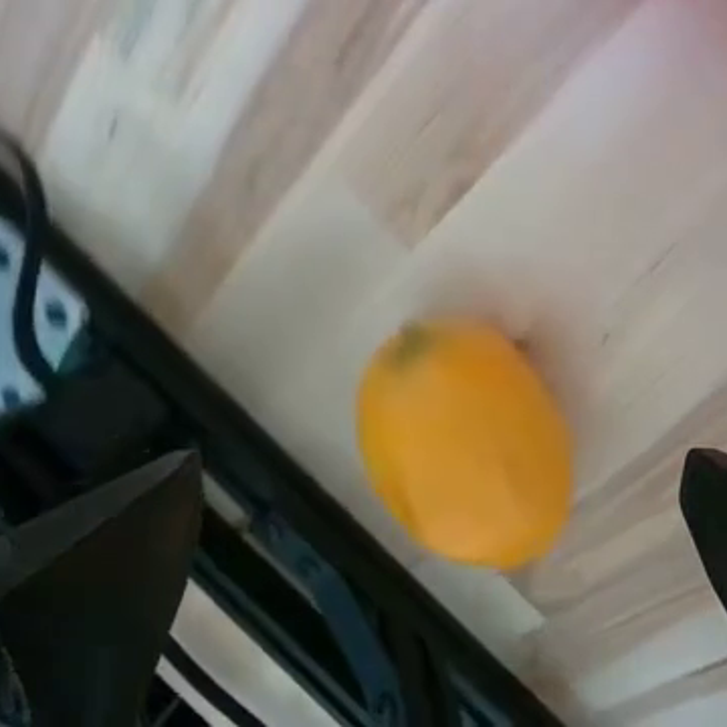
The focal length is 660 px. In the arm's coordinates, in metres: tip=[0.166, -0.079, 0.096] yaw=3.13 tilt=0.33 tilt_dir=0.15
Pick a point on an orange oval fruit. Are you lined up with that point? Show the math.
Orange oval fruit: at (465, 443)
Spot straight below the gripper: (531, 296)
Offset right in the image ≈ -0.009 m
Offset up in the image ≈ -0.027 m
Image right, in the arm's axes = (cos(yaw), sin(yaw)) = (cos(3.13), sin(3.13)) = (-1.000, 0.012)
Image up, in the arm's axes = (-sin(yaw), cos(yaw)) = (-0.012, -1.000)
Move = offset right × image right + offset up × image up = -0.009 × (-1.000, 0.012) + (-0.027) × (-0.012, -1.000) = (0.009, 0.027) m
Goal = tip + move = (0.166, -0.079) + (0.009, 0.027) = (0.175, -0.052) m
Length of the move = √(0.009² + 0.027²) = 0.028 m
Lined up (within 0.02 m)? 0.028 ≥ 0.02, so no
